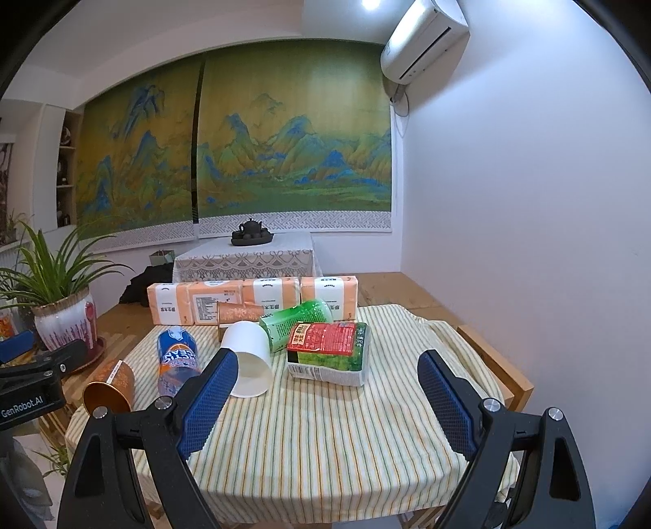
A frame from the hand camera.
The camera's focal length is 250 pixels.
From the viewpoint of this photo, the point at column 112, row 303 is 176 centimetres away.
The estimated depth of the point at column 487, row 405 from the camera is 6 centimetres.
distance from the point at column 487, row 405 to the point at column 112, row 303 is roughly 272 centimetres
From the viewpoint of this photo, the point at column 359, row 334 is 30 centimetres away.
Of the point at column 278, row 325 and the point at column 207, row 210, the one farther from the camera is the point at column 207, row 210.
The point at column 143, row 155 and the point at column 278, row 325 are 208 centimetres apart.
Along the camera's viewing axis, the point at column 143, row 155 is 144 centimetres out.
